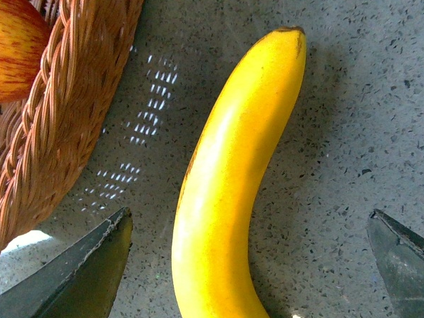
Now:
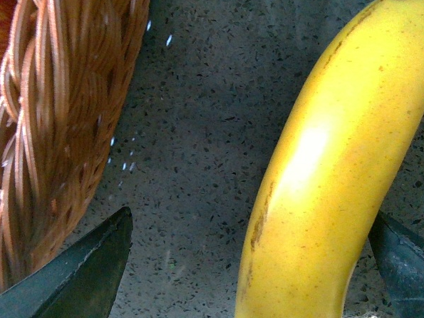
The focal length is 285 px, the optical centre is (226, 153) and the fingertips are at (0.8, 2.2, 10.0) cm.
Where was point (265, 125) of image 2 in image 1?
[205, 112]
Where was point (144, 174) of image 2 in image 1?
[123, 149]
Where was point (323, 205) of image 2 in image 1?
[226, 152]
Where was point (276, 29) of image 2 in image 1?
[214, 50]
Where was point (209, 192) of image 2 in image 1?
[167, 160]
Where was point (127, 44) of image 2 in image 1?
[117, 56]
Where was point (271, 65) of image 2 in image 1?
[210, 72]
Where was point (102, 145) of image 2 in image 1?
[95, 126]
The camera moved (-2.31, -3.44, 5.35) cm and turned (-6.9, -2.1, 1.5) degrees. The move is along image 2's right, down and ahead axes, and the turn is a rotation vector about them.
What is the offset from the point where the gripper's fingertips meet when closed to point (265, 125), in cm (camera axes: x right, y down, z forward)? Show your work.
Match in image 1: (205, 112)
Lens distortion: small
Corrected for the turn = (205, 112) rotated by (6.9, 2.1, -1.5) degrees = (214, 77)
Parallax in x = 214 - 265 = -51 px
Pixels from centre = 214 - 226 = -12 px
Depth = (focal length * move right - pixels from centre * move ahead) / parallax = (285 * (-2.31) - (-12) * 5.35) / (-51) = (-658.35 - (-64.2)) / (-51) = -594.15 / (-51) = 11.7 cm
Right of the camera = (x - centre x) * depth / focal length = (265 - 226) * 11.7 / 285 = 1.6 cm
Down from the camera = (y - centre y) * depth / focal length = (125 - 153) * 11.7 / 285 = -1.1 cm
From the fingertips = (right, down, depth) - fingertips = (1.6, -1.1, 11.7) - (0.8, 2.2, 10.0) = (0.8, -3.3, 1.7) cm
Between the fingers? no
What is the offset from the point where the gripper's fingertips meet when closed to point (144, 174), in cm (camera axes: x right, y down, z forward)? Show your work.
Match in image 1: (123, 149)
Lens distortion: small
Corrected for the turn = (123, 149) rotated by (6.9, 2.1, -1.5) degrees = (133, 117)
Parallax in y = 117 - 174 = -57 px
Pixels from centre = 117 - 153 = -36 px
Depth = (focal length * move down - pixels from centre * move ahead) / parallax = (285 * (-3.44) - (-36) * 5.35) / (-57) = (-980.4 - (-192.6)) / (-57) = -787.8 / (-57) = 13.8 cm
Right of the camera = (x - centre x) * depth / focal length = (144 - 226) * 13.8 / 285 = -4.0 cm
Down from the camera = (y - centre y) * depth / focal length = (174 - 153) * 13.8 / 285 = 1.0 cm
From the fingertips = (right, down, depth) - fingertips = (-4.0, 1.0, 13.8) - (0.8, 2.2, 10.0) = (-4.8, -1.2, 3.8) cm
Between the fingers? no
